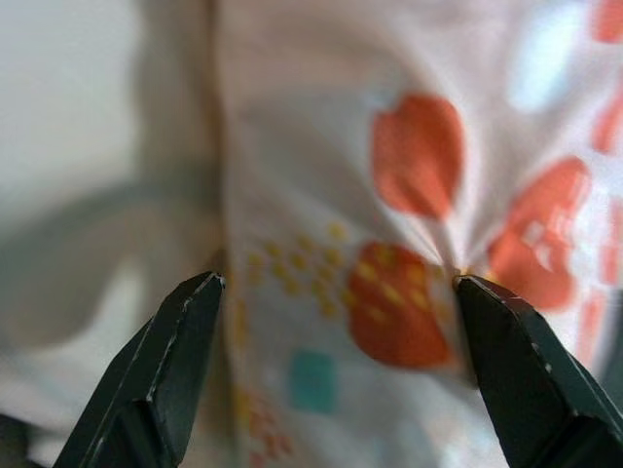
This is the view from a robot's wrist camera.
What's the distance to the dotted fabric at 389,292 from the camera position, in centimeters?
10.0 cm.
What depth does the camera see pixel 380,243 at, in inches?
3.9 in.
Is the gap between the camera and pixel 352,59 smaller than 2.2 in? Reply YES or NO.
NO.
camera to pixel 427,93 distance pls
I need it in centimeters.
8.9 cm.
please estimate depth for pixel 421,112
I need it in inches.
3.5 in.
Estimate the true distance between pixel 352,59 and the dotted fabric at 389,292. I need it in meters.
0.056 m.
